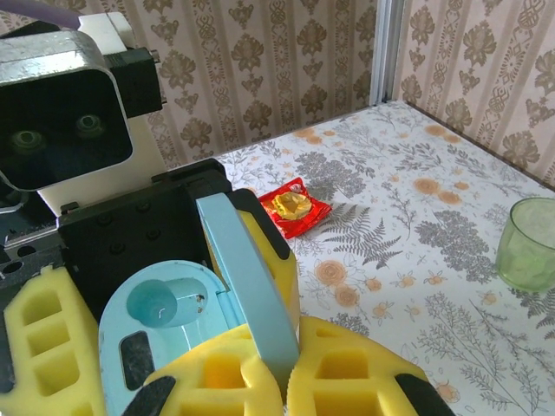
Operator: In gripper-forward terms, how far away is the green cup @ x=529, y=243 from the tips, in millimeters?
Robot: 233
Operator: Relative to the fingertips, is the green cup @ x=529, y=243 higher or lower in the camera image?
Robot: higher
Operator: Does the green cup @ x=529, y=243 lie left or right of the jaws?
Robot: right
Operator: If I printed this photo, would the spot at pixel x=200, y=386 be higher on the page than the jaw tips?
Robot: no
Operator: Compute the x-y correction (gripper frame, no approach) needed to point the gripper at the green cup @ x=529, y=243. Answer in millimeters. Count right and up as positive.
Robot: [264, -112]
